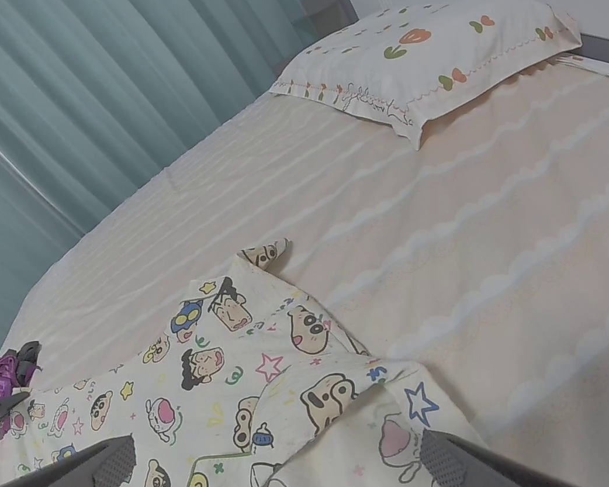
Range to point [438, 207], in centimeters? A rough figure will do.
29 cm
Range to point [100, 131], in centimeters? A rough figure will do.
123 cm
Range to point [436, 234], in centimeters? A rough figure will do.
27 cm
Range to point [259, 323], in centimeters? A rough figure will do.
27 cm
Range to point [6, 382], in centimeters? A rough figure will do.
43 cm
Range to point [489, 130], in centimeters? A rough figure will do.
34 cm
